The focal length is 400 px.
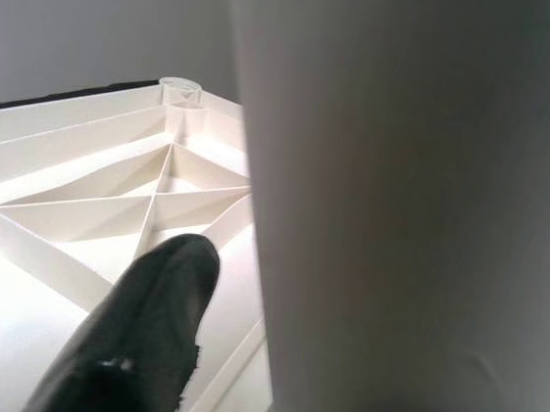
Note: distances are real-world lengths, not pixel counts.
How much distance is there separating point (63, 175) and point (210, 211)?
0.11 metres

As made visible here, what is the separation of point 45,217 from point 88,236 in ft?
0.09

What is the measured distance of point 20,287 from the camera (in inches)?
7.63

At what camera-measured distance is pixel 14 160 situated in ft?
0.93

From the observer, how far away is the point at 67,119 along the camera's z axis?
348mm

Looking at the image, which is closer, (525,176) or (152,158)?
(525,176)

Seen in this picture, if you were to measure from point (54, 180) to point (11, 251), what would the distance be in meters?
0.09

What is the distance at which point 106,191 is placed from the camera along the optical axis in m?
0.28

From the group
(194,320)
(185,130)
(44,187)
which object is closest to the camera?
(194,320)

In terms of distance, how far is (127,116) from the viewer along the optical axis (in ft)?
1.27

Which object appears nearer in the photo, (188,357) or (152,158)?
(188,357)

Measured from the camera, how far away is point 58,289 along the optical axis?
196 mm

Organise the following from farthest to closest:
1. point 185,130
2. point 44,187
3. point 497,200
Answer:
1. point 185,130
2. point 44,187
3. point 497,200

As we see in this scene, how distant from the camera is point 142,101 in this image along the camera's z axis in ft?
1.43

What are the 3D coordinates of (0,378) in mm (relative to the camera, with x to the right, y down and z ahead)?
(-105, 66, 154)

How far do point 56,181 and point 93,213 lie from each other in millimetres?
58

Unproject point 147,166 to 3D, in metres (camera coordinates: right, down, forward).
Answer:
(-0.102, -0.031, 0.320)

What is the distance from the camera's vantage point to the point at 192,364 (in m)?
0.08

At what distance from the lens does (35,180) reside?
0.908 ft

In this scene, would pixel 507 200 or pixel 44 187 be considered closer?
pixel 507 200

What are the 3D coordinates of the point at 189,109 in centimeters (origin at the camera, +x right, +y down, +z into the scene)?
(-9.2, -10.5, 43.2)

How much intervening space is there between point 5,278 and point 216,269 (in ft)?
0.51

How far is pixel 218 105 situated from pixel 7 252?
29.6cm
